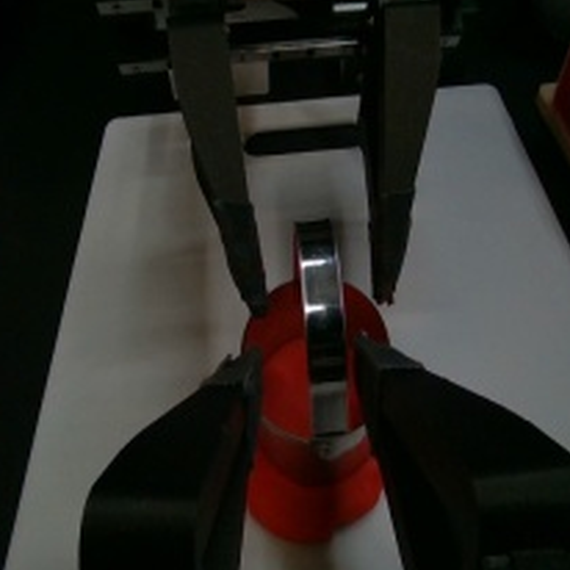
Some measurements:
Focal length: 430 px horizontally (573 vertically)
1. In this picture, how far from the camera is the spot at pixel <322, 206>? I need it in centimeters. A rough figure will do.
Roughly 24cm from the viewpoint.
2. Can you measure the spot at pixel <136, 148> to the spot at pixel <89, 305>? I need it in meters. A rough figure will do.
Roughly 0.10m.
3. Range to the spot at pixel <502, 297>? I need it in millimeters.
The camera is 207mm from the spot at pixel <502, 297>.
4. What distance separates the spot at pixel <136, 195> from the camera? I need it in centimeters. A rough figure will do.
Depth: 25cm.
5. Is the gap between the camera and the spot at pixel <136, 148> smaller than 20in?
Yes.
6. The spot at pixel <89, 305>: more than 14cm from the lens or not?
Yes.
